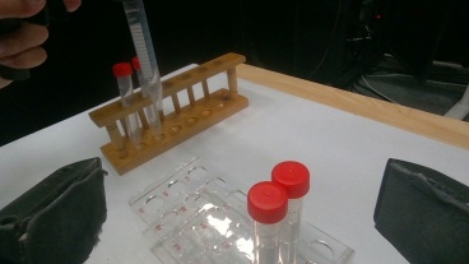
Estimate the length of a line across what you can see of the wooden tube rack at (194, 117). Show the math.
Physical size ≈ 8.8 cm
Edge pixels: (163, 82), (188, 137)
Size in the image = √((188 - 163)² + (137 - 82)²) = 60 px
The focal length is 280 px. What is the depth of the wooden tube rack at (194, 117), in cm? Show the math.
Distance = focal length × physical size / size in the image = 280 × 8.8 / 60 = 41.1 cm
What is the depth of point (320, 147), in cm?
36.0
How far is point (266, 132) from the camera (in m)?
0.404
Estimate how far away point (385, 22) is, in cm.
175.0
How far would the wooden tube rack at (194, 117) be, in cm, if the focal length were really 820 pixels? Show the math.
Distance = focal length × physical size / size in the image = 820 × 8.8 / 60 = 120.3 cm
